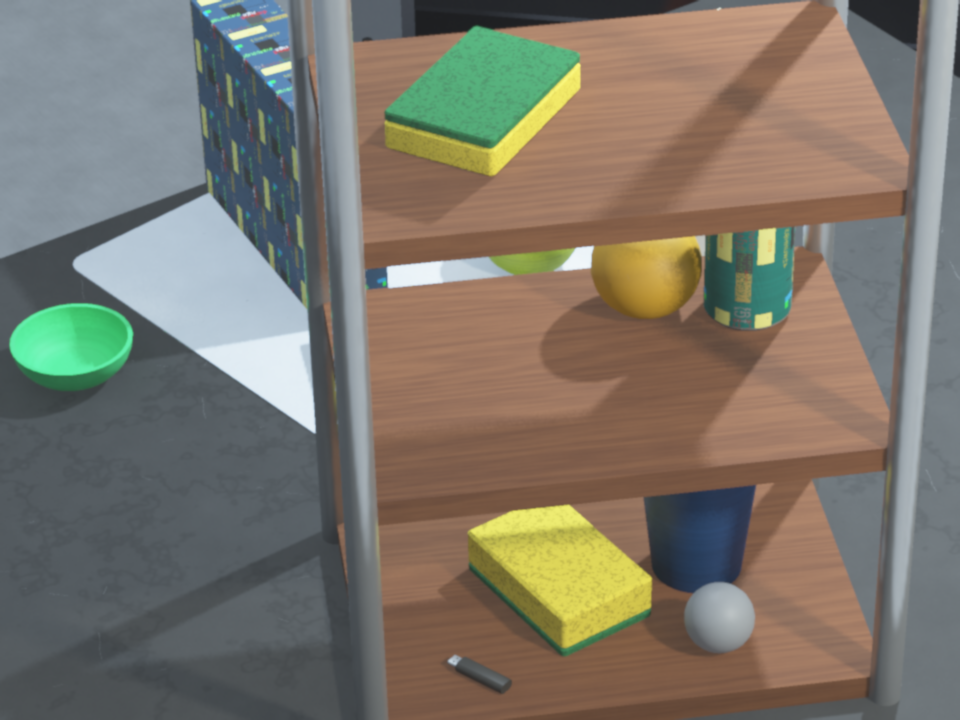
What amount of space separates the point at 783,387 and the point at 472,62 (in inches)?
10.62

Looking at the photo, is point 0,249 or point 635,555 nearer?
point 635,555

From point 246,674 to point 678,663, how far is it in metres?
0.265

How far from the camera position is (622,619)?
1.844m

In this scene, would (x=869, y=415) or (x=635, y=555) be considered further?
(x=635, y=555)

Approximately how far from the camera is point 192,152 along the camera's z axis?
3730 mm

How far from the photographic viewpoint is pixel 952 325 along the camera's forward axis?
2.130m

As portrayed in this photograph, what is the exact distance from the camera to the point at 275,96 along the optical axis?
6.839 ft

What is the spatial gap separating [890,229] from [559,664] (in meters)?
0.555

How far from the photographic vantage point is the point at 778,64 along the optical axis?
171.3cm

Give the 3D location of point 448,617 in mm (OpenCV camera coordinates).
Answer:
(-20, 160, 1863)

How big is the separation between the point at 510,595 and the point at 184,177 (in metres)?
1.899

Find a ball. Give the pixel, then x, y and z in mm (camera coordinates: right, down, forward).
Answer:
[719,617], at (144, 155, 1803)

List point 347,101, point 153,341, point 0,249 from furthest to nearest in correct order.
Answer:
point 0,249 > point 153,341 > point 347,101

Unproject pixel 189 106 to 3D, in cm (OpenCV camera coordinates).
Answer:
(-36.9, -32.2, 381.8)

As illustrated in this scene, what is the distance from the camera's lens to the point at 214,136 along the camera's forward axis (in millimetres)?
2233

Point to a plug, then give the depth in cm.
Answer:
(481, 674), 180.9 cm

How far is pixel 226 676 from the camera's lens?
6.061ft

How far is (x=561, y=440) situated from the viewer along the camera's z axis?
5.642 feet
